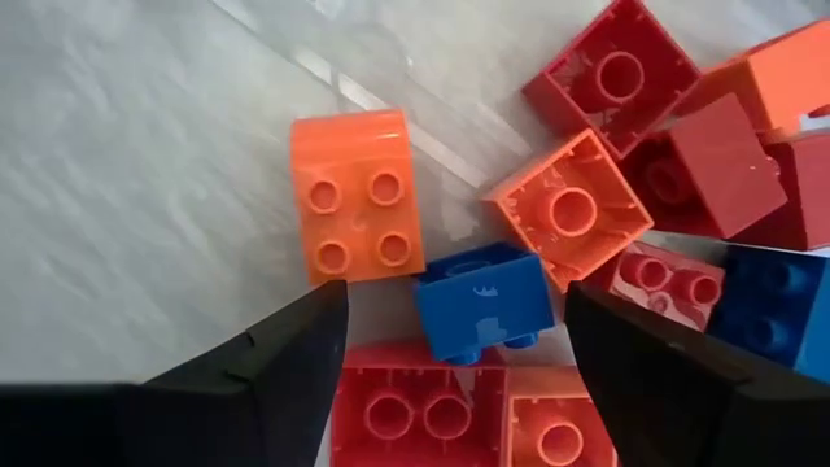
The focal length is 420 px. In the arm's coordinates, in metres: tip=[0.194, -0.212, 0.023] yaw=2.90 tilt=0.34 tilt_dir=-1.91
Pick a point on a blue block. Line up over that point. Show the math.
Blue block: at (484, 302)
Spot straight below the gripper: (456, 304)
Error right in the image ~ 0.006 m
Error up in the image ~ 0.001 m
Image right, in the arm's axes = (cos(yaw), sin(yaw)) = (cos(2.90), sin(2.90)) = (-0.971, 0.239)
Image up, in the arm's axes = (-sin(yaw), cos(yaw)) = (-0.239, -0.971)
Move = error right * image right + error up * image up = 0.006 * (-0.971, 0.239) + 0.001 * (-0.239, -0.971) = (-0.006, 0.000) m
Goal = tip + move = (0.194, -0.212) + (-0.006, 0.000) = (0.188, -0.212) m
Length of the move = sqrt((-0.006)**2 + 0.000**2) = 0.006 m
Lined up to begin with (within 0.02 m)? 0.006 < 0.02, so yes
